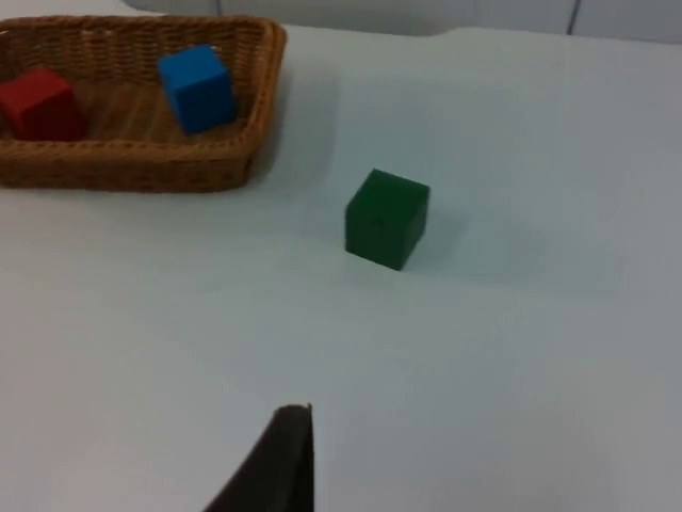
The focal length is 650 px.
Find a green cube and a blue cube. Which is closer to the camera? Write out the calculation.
Green cube: pixel (387, 212), depth: about 46.7 cm
Blue cube: pixel (195, 79), depth: about 55.1 cm
Comparison: 46.7 < 55.1
Closer to the camera: green cube
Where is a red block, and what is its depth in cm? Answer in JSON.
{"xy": [38, 106], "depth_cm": 54.3}
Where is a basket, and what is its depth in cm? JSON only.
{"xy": [135, 149], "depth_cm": 49.9}
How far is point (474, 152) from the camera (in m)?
0.58
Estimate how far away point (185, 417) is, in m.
0.42
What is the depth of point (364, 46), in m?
0.69
